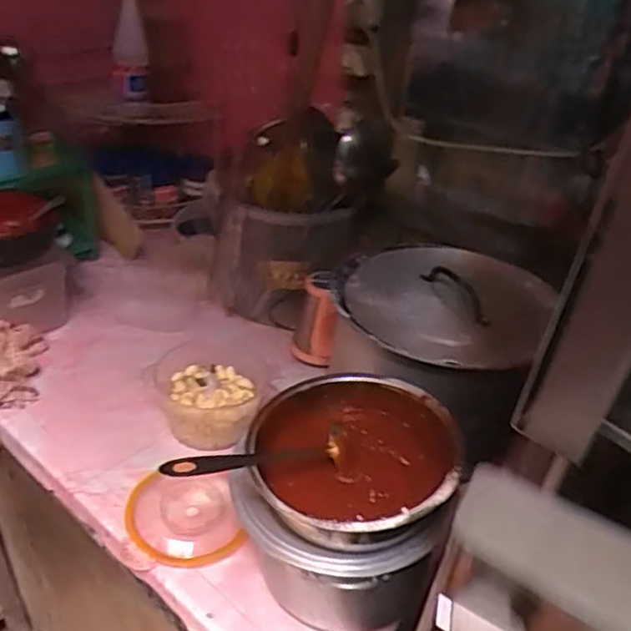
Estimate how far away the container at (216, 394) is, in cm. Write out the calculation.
Edge pixels: (152, 380), (267, 380)
True span ≈ 19.1 cm
Apparent span = 267 - 152 = 115 px
Focal length ≈ 630 px
Depth = focal length · true span / apparent span = 630 · 19.1 / 115 = 104.6 cm
